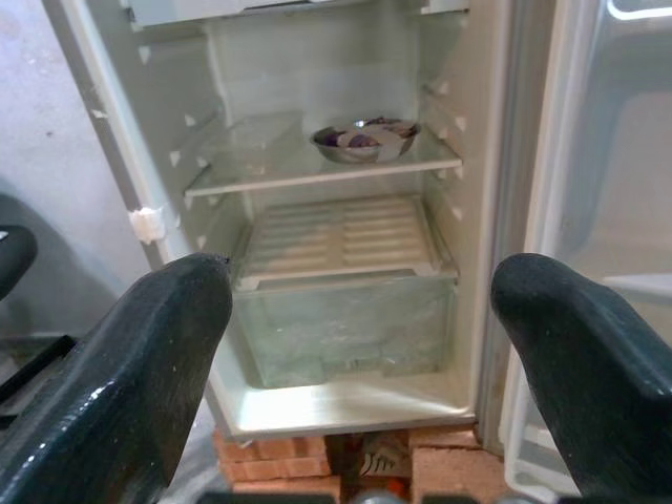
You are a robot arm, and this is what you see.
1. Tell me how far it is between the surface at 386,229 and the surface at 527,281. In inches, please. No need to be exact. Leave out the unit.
25
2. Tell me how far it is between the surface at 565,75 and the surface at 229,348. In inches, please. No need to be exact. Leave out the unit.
23
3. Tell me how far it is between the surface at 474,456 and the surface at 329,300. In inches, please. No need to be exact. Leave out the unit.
13
